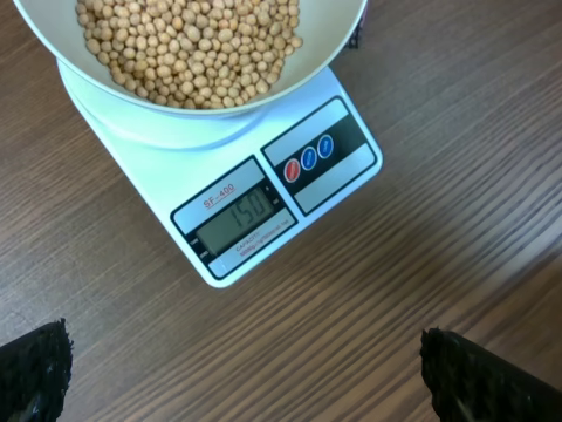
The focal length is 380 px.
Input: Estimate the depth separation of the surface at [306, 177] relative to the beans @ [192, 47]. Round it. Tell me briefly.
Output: The gap is 5 cm.
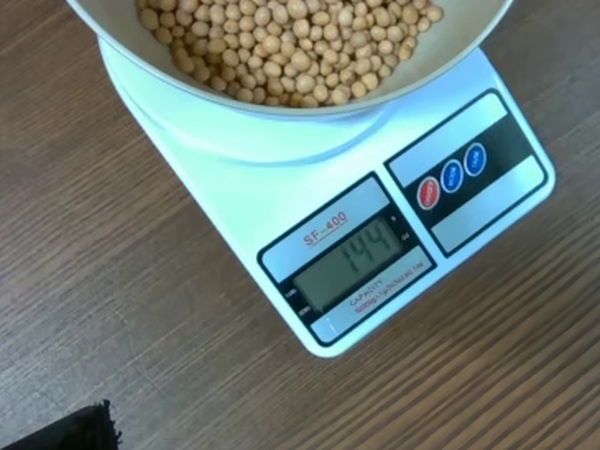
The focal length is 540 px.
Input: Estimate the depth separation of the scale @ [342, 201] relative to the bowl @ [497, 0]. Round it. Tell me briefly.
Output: The gap is 6 cm.
